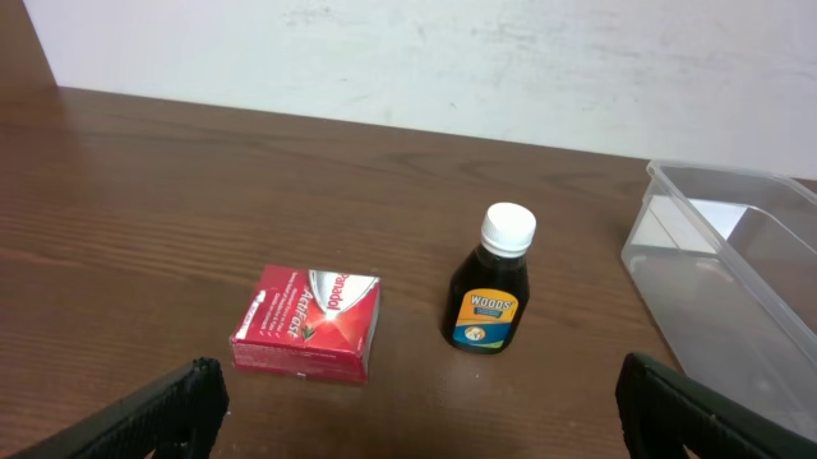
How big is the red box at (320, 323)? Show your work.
Real span ≈ 8.3 cm
Edge pixels: (246, 315), (372, 330)
Span in the image = √((372 - 246)² + (330 - 315)²) = 127 px
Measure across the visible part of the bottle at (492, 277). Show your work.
Real span ≈ 4.7 cm
Edge pixels: (456, 270), (528, 285)
Span in the image = √((528 - 456)² + (285 - 270)²) = 74 px
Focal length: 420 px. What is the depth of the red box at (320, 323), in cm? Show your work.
Distance from the camera = focal length · real span / span in the image = 420 · 8.3 / 127 = 27.4 cm
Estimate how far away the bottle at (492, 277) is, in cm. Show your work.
Distance from the camera = focal length · real span / span in the image = 420 · 4.7 / 74 = 26.7 cm
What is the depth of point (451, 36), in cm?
52.7
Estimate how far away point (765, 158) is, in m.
0.59
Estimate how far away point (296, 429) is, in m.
0.24
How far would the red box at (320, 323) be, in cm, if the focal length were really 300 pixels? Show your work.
Distance from the camera = focal length · real span / span in the image = 300 · 8.3 / 127 = 19.6 cm
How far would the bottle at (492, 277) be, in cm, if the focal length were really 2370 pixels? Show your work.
Distance from the camera = focal length · real span / span in the image = 2370 · 4.7 / 74 = 150.5 cm
